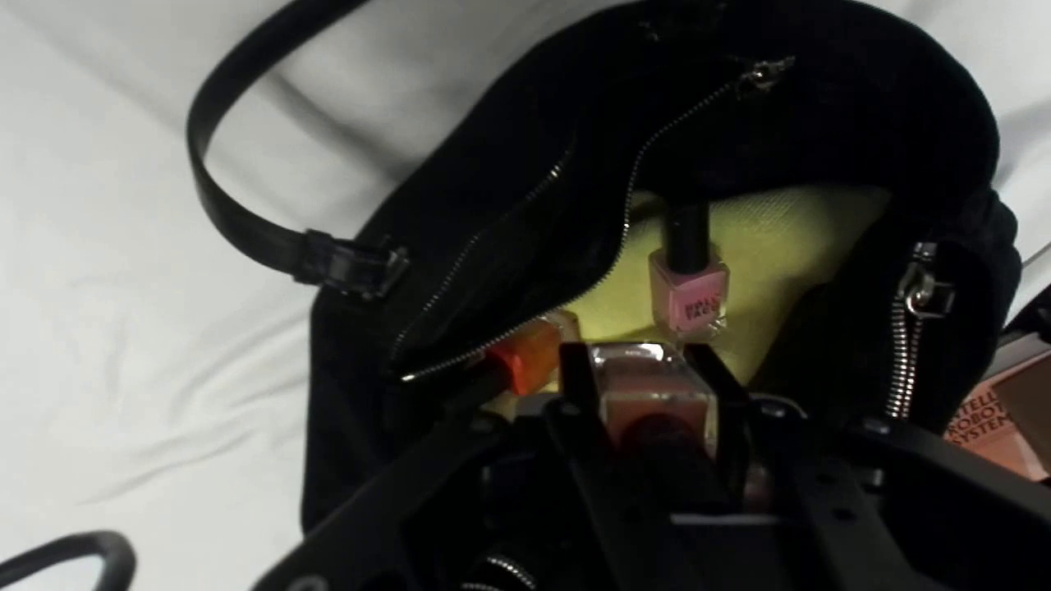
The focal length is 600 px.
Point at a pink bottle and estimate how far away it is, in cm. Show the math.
Location: (689, 300)
Edges: (650, 275), (729, 271)
Size in the image = √((729 − 650)² + (275 − 271)²) = 79 px
True size ≈ 3.3 cm
Depth = focal length × true size ÷ size in the image = 600 × 3.3 ÷ 79 = 25.1 cm
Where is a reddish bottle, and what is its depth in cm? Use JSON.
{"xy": [653, 397], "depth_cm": 13.7}
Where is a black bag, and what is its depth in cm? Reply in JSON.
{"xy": [484, 222], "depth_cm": 22.3}
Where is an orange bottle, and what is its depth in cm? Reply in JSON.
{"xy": [533, 358], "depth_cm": 27.7}
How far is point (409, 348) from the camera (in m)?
0.238
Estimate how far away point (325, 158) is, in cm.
28.4
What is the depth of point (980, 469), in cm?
10.6
